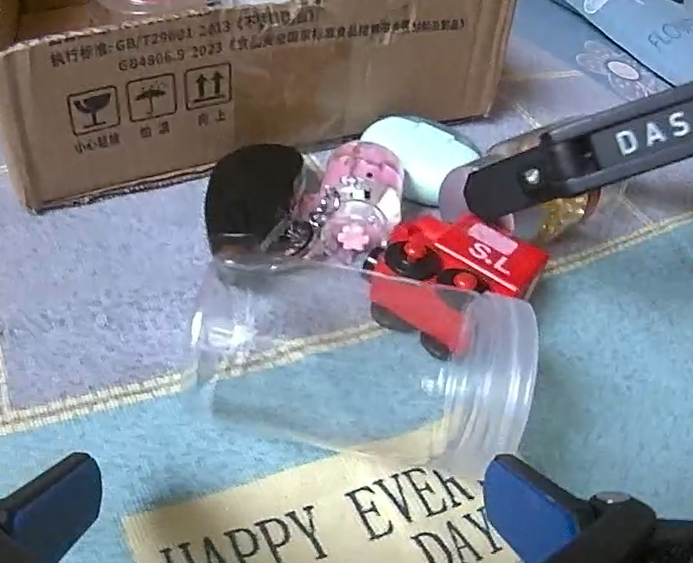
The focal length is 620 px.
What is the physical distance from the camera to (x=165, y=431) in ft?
0.585

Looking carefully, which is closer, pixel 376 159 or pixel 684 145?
pixel 684 145

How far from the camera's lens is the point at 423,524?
0.547ft

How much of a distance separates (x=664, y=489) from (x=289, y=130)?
0.217 m

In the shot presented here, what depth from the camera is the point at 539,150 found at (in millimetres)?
186

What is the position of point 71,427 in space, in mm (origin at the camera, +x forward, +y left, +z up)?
(173, 85, -45)

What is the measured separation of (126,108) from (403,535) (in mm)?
188

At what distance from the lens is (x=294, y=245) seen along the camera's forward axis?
0.226m

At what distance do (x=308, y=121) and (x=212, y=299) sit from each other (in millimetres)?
140

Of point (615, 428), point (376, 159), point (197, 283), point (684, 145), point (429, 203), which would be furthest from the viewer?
point (429, 203)

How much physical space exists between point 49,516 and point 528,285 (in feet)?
0.554

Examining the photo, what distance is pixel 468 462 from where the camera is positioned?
0.163 metres

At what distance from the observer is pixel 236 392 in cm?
16.3

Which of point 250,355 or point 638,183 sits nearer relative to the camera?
point 250,355

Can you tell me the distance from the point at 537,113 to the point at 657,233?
0.377 feet

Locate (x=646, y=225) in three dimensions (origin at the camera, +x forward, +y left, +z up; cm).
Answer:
(29.1, -15.5, 3.0)

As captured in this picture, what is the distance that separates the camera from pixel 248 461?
0.574 feet

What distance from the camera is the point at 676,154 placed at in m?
0.143

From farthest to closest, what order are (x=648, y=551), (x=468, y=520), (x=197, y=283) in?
(x=197, y=283), (x=468, y=520), (x=648, y=551)

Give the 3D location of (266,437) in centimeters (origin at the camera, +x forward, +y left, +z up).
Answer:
(17.8, 2.3, -4.6)

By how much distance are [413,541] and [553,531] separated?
6.9cm

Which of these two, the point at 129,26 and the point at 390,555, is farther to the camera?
the point at 129,26

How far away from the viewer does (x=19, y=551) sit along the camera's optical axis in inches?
2.90
